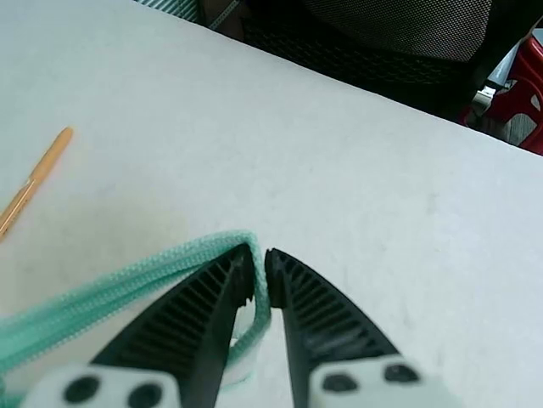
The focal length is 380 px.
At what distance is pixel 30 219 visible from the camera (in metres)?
0.291

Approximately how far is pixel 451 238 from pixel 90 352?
0.936ft

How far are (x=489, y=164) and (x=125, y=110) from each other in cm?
32.7

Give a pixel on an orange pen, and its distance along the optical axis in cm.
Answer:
(38, 174), 30.5 cm

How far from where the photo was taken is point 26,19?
1.183ft

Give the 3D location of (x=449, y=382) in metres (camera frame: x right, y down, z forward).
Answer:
(0.122, 0.128, 0.276)

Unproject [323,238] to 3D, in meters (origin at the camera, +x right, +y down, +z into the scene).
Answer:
(0.035, 0.028, 0.308)

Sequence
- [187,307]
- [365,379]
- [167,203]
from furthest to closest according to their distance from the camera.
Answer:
[167,203] > [187,307] > [365,379]

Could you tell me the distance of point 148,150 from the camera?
1.057 ft

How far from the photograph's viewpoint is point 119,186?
30.8 centimetres

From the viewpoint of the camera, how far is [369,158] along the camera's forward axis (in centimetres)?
33.9

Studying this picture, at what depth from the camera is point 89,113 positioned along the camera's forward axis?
330 millimetres

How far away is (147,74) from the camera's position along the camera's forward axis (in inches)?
13.79

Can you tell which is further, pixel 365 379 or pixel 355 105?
pixel 355 105

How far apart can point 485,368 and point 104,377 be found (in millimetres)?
292

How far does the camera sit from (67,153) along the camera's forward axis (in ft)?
1.031

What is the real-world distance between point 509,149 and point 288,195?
212mm

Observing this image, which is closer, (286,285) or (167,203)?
(286,285)
